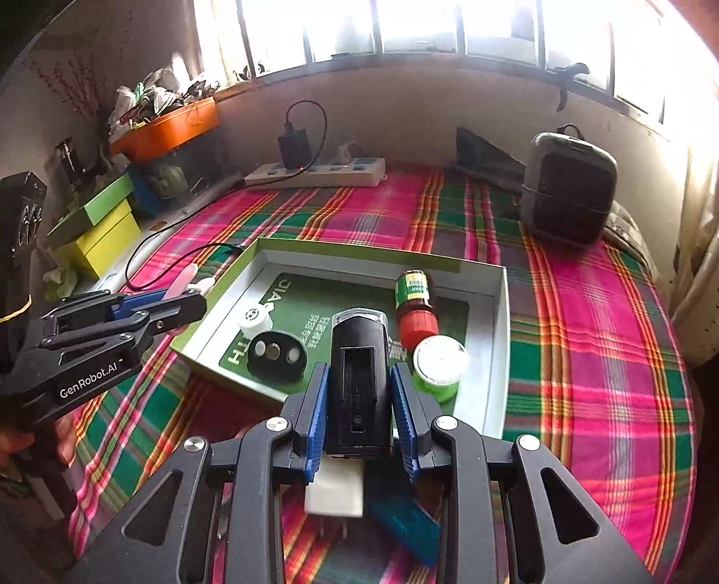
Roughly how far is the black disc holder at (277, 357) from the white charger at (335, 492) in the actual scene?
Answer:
about 9.8 cm
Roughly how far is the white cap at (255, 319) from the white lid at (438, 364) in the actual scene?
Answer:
about 14.4 cm
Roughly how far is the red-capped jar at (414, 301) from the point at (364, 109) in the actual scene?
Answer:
about 40.6 cm
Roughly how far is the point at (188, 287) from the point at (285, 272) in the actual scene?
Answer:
about 13.0 cm
